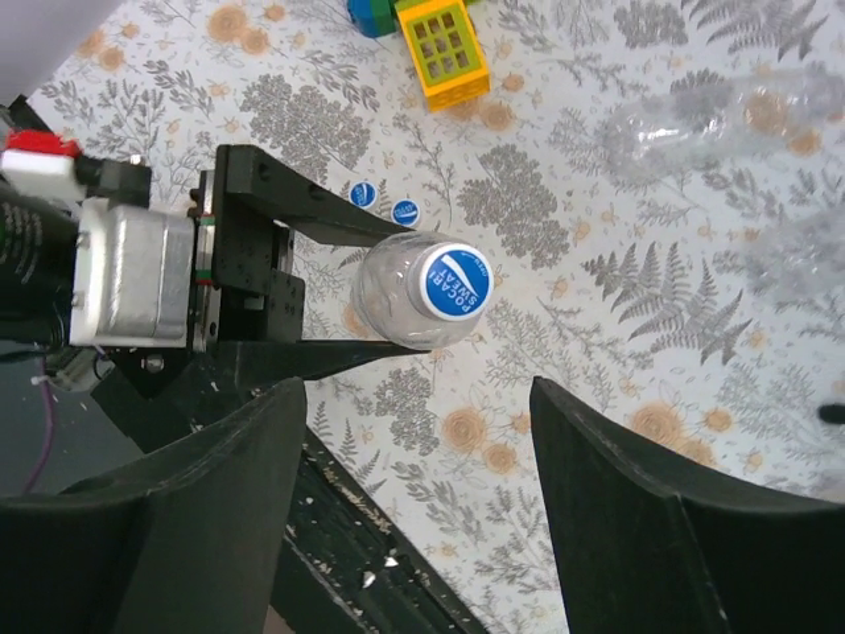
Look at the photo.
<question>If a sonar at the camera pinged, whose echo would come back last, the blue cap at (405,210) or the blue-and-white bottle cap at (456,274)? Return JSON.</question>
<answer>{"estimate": "the blue cap"}</answer>
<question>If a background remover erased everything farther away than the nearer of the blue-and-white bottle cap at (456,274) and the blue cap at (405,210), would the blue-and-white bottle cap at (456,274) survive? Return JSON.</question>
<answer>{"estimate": "yes"}</answer>
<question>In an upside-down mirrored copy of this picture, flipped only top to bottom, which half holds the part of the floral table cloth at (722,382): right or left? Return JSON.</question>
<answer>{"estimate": "right"}</answer>
